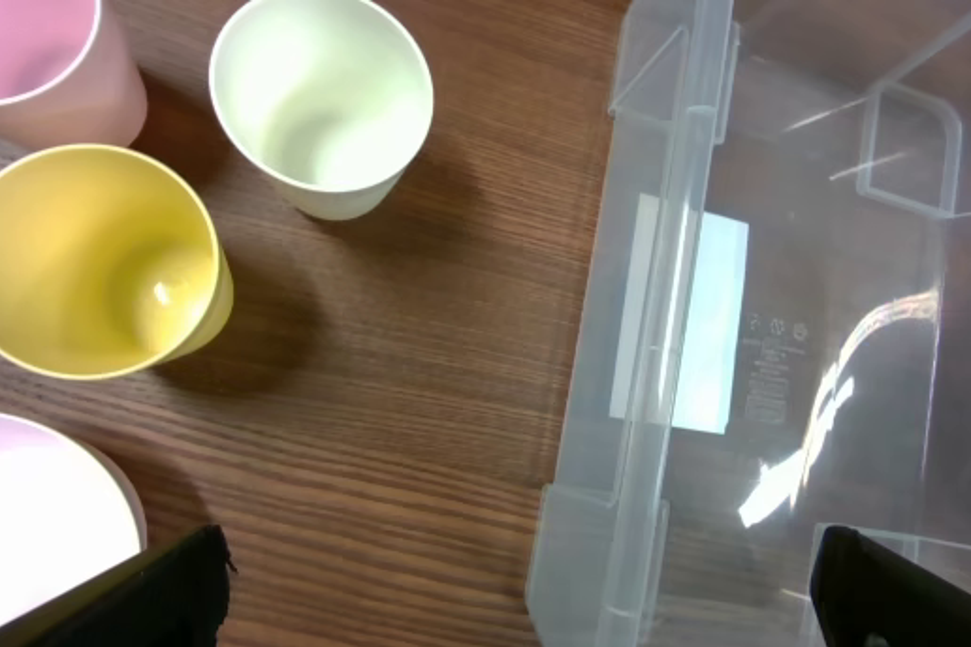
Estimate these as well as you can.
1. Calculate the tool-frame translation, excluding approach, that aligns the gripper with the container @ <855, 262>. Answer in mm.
You'd move 203 millimetres to the right and 49 millimetres down.
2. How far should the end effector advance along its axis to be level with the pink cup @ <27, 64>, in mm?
221 millimetres from the fingertips.
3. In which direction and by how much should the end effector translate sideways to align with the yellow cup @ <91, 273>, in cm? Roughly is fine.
18 centimetres to the left, more or less.
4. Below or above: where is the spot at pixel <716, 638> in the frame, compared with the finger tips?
The spot at pixel <716, 638> appears below the finger tips in the frame.
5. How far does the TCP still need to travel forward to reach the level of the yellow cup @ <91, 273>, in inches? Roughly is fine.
Roughly 7 inches ahead of the tips.
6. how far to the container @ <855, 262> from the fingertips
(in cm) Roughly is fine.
Looks like 35 centimetres.
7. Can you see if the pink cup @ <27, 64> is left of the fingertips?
yep
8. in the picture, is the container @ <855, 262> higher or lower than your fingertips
In the picture, the container @ <855, 262> appears higher than the fingertips.
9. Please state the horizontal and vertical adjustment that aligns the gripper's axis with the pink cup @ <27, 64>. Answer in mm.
To center the pink cup @ <27, 64> on the tool axis, the gripper moves 218 millimetres to the left and 64 millimetres up.
